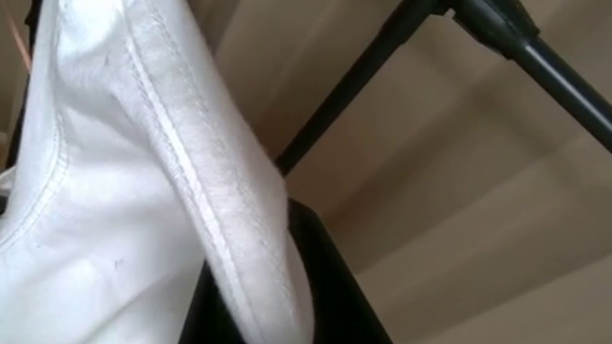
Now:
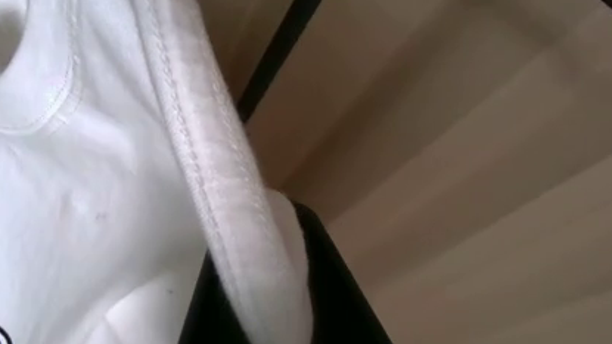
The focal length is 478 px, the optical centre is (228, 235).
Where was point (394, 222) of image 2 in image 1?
[393, 299]
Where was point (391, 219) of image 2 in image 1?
[390, 296]
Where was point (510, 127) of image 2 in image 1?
[509, 223]
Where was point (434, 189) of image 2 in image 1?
[433, 272]
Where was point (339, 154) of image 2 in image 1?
[346, 228]
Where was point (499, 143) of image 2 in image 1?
[497, 237]
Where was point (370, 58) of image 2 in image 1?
[382, 145]
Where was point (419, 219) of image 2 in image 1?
[418, 299]
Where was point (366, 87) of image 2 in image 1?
[375, 171]
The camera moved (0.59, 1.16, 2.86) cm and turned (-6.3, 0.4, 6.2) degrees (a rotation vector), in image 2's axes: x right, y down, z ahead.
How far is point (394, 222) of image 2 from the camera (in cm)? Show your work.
In image 1: (393, 299)
Lens distortion: small
With the camera's turn undone = (393, 299) rotated by (6.3, -0.4, -6.2) degrees = (391, 228)
Parallax in y = 228 - 222 = 6 px, too small to triangulate
Depth ≈ 82.7 cm
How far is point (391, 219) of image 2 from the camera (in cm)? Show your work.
In image 1: (390, 296)
Lens distortion: small
With the camera's turn undone = (390, 296) rotated by (6.3, -0.4, -6.2) degrees = (388, 226)
Parallax in y = 226 - 219 = 7 px, too small to triangulate
Depth ≈ 82.3 cm
